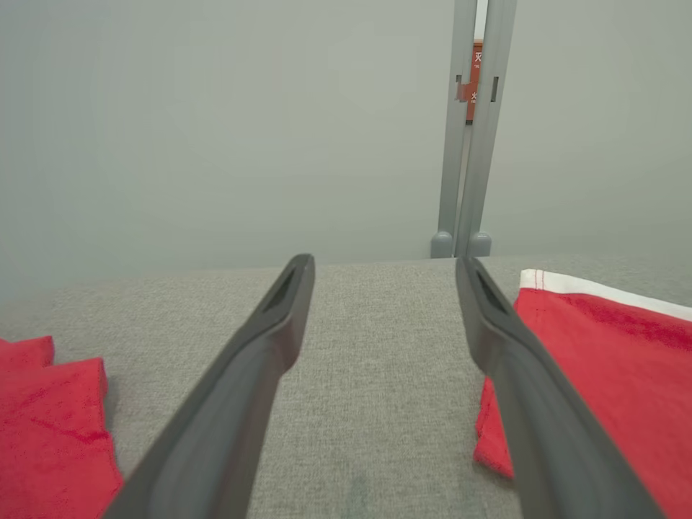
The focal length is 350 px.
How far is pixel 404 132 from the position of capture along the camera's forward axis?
529mm

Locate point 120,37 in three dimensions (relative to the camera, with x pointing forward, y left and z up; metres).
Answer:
(0.472, 0.303, 0.299)

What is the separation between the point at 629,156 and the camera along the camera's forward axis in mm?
525

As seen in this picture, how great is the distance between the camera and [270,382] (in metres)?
0.08

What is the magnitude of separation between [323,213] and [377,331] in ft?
1.27

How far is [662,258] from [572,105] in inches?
11.59

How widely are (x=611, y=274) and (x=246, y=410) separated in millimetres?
335

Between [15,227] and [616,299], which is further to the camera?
[15,227]

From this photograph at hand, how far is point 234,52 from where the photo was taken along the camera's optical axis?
478mm

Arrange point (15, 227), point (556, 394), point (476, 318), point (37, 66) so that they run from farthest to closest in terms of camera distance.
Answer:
point (15, 227) > point (37, 66) > point (476, 318) > point (556, 394)

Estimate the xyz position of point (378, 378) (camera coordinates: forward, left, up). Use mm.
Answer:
(209, -20, -70)

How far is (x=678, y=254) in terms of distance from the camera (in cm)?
31.3

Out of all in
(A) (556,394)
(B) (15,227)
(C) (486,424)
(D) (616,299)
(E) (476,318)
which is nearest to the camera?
(A) (556,394)

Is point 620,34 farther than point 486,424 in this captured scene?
Yes

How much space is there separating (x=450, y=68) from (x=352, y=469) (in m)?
0.51

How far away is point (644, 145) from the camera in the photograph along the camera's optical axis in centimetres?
51.4

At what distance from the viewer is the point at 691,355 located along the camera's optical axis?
17.5 cm

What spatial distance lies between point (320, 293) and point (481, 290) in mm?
208

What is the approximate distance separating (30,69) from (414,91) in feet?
1.78

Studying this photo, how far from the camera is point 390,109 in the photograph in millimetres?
511

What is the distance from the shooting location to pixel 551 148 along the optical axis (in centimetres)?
52.5

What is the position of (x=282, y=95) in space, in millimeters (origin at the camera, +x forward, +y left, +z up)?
(506, 91, 238)

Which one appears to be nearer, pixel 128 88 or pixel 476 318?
pixel 476 318
